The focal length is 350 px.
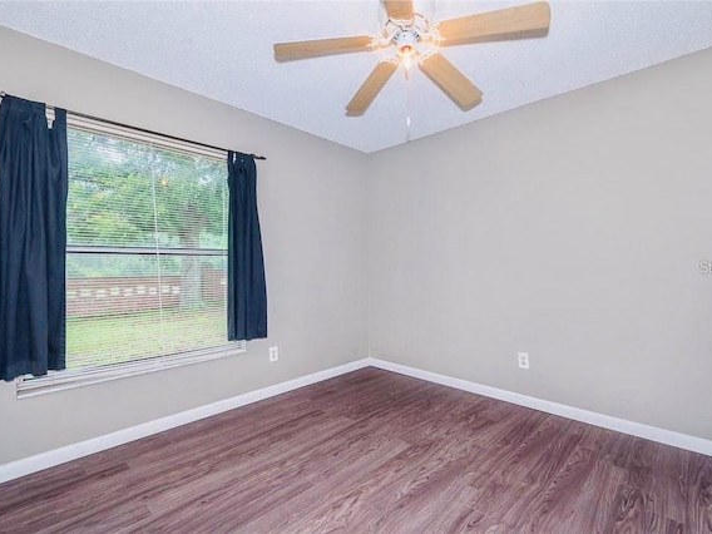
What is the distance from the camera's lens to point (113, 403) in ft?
7.65

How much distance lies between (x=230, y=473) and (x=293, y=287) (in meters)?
1.65

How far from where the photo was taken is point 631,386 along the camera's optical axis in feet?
7.60

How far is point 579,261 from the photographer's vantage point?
2531mm

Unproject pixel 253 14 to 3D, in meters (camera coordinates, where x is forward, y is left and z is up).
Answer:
(1.87, 0.53, 1.31)

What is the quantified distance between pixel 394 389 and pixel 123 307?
2.27 m

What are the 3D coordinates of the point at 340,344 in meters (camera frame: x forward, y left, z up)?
(3.76, 0.16, -0.82)

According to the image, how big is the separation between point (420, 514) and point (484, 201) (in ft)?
7.83

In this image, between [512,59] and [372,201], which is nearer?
[512,59]

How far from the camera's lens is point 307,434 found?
247cm

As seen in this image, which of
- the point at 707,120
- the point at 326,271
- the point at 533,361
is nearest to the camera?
the point at 707,120

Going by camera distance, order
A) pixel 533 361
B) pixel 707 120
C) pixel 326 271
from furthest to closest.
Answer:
pixel 326 271
pixel 533 361
pixel 707 120

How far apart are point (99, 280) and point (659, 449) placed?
365cm

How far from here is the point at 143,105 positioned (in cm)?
247

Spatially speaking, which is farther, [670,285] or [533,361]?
[533,361]

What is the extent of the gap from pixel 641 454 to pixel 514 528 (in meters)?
1.15

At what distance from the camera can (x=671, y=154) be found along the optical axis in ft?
7.08

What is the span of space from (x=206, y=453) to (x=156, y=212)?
5.35 feet

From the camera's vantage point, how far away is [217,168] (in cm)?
286

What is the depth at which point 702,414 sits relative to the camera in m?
2.06

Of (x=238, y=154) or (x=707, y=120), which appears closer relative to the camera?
(x=707, y=120)

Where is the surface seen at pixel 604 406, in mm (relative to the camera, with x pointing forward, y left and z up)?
(2429, -1753, -985)

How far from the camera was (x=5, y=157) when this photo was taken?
195 centimetres
